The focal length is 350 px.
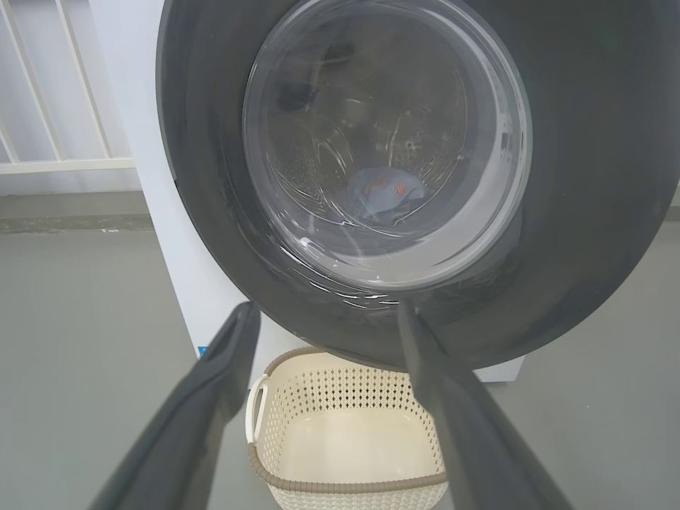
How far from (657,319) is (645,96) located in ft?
2.666

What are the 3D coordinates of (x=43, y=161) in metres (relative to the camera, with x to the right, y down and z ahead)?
(-0.928, -0.294, 1.029)

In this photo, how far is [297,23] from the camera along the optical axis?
33.5 cm

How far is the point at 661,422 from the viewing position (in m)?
0.543

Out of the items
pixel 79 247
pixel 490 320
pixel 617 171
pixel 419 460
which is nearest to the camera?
pixel 617 171

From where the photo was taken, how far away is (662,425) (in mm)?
539

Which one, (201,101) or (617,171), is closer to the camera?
(617,171)

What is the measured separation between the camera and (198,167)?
373 millimetres

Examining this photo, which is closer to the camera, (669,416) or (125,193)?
(669,416)

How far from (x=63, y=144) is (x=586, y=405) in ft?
4.795

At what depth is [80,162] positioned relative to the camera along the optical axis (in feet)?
3.389

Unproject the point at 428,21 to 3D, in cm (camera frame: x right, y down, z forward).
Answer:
(9.0, -23.8, 33.7)

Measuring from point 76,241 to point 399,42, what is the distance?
3.670ft

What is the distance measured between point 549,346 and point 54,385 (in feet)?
3.168

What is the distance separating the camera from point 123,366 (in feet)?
2.174

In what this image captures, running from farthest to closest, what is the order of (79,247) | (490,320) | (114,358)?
(79,247) > (114,358) > (490,320)

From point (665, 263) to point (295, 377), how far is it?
1.107 meters

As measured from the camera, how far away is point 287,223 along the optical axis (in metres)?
0.430

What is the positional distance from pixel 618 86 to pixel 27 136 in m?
1.388

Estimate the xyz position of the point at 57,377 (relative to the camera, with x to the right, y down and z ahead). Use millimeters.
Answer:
(-533, 232, 632)

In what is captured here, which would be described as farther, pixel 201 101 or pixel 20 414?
pixel 20 414

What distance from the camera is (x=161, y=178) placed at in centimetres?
40.9

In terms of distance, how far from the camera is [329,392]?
573 millimetres
